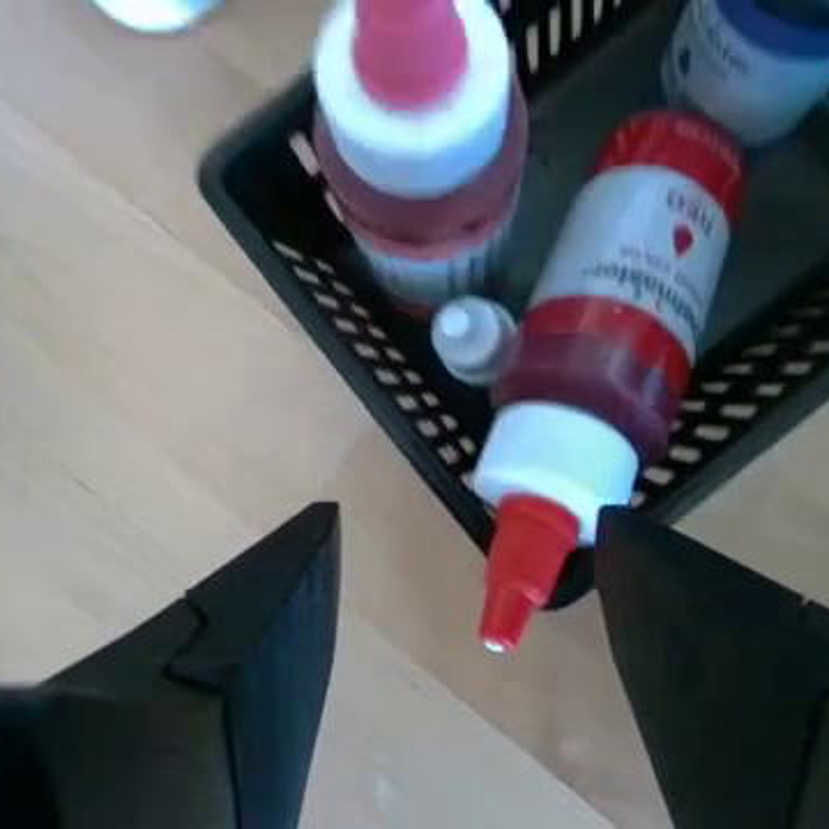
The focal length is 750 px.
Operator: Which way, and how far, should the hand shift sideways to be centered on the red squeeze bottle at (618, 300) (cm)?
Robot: right 2.9 centimeters
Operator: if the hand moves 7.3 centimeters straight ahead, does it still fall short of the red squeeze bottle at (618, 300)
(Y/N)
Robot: N
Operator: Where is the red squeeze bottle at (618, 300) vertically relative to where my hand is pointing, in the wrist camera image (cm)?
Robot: up 2.5 centimeters
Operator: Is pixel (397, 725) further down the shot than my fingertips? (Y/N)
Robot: Y
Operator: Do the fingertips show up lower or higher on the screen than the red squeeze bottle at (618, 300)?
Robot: lower
